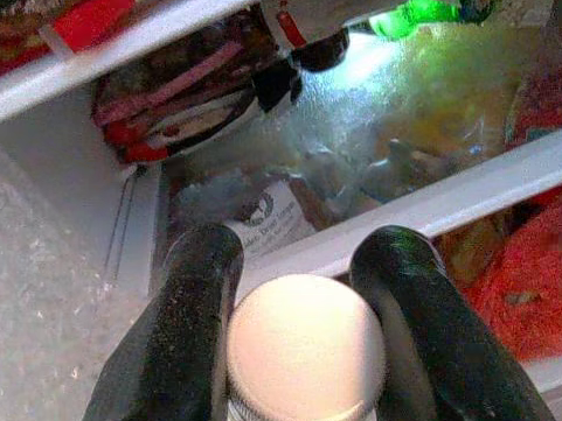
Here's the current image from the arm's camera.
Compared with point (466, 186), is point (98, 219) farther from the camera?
Yes.
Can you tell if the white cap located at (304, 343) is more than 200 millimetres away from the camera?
No.
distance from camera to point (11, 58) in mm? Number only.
190
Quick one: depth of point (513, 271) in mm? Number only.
389
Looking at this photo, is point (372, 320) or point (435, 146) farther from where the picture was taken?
point (435, 146)
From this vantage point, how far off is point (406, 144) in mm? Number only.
469
